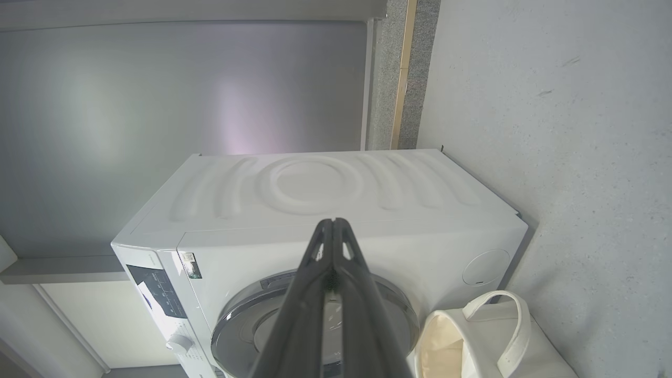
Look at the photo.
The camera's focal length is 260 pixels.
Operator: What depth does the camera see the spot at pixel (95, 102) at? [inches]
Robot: 43.3 inches.
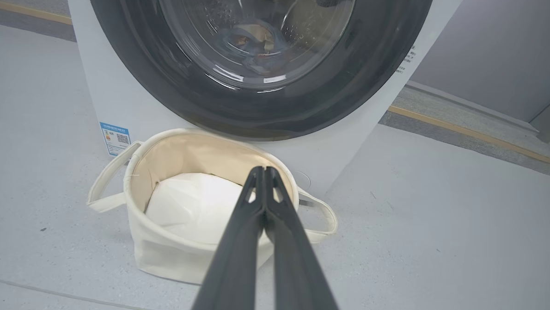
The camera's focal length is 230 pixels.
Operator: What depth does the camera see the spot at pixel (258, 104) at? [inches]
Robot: 16.5 inches.
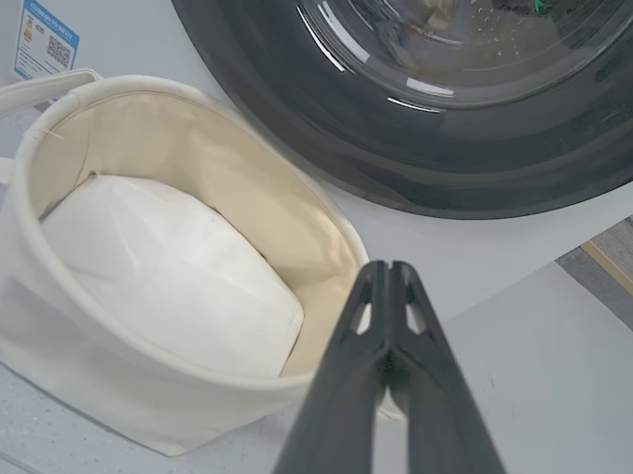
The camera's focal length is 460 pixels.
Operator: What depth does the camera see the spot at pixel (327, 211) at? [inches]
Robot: 19.0 inches.
